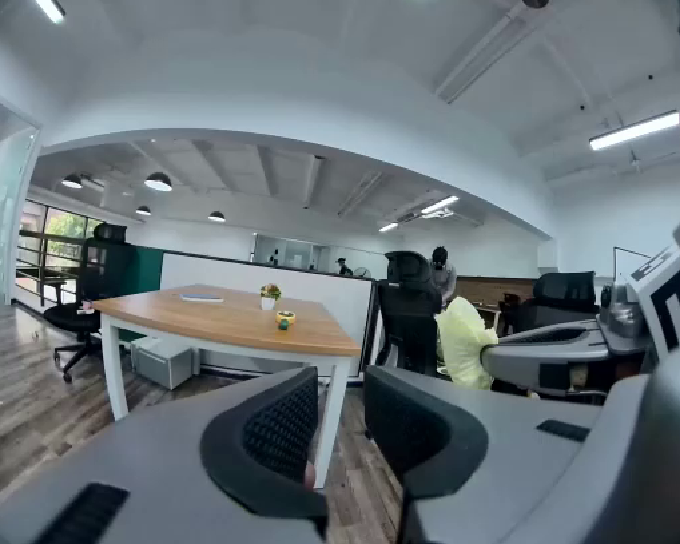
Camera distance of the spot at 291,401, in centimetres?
8.6 cm
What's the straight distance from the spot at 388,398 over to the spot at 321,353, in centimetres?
61.9 cm
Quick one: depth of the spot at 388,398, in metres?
0.090 m
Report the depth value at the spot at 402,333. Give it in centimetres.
112.6 cm
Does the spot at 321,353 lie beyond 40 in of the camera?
no
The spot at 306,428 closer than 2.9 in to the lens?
no
